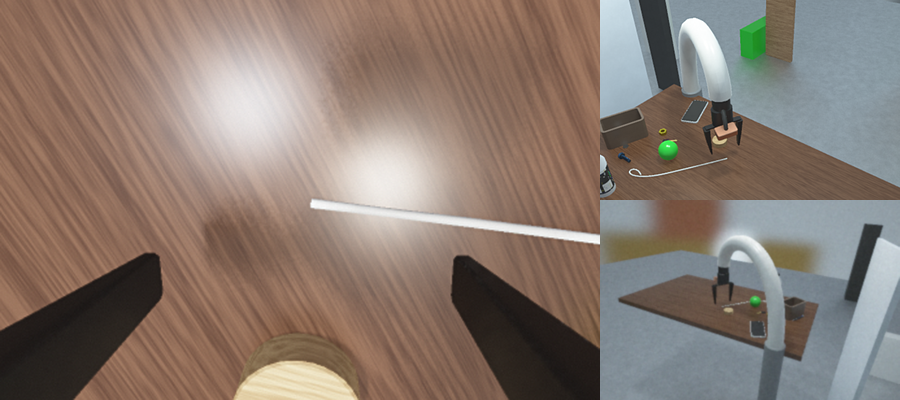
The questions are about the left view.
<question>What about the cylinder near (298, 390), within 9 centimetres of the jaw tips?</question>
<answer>yes</answer>
